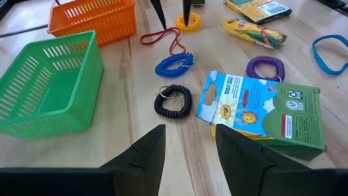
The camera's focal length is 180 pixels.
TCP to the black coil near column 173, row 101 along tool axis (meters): 0.120
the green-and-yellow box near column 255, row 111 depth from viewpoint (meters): 0.175
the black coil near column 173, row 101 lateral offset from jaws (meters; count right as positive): -0.013
